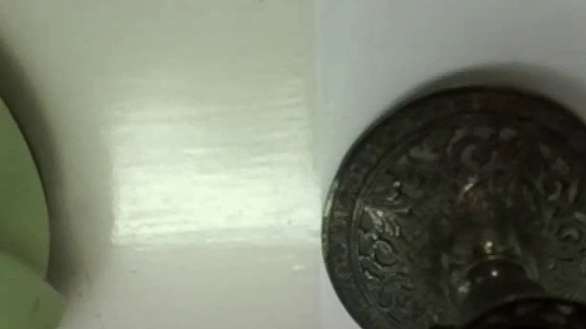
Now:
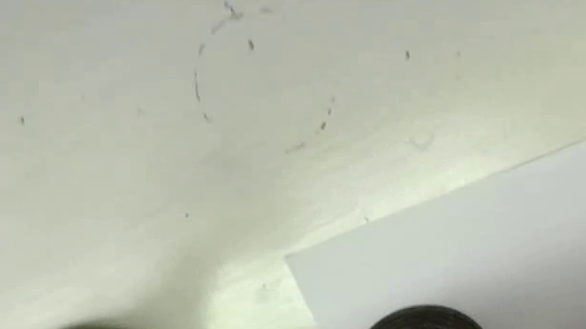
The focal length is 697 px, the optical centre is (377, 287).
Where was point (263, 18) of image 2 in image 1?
out of view
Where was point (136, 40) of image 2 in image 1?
out of view
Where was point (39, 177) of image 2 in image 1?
out of view
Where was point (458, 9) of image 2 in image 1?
out of view
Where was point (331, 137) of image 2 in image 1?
out of view
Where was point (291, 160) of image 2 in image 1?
out of view
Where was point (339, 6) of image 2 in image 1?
out of view
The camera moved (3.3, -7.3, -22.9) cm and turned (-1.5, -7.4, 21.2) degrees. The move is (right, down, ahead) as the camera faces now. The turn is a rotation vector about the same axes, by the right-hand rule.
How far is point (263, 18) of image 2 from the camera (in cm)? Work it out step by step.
Same point in image 1: out of view, so can't triangulate
Depth ~ 36.1 cm
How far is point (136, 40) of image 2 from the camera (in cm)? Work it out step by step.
Same point in image 1: out of view, so can't triangulate
Depth ~ 36.2 cm
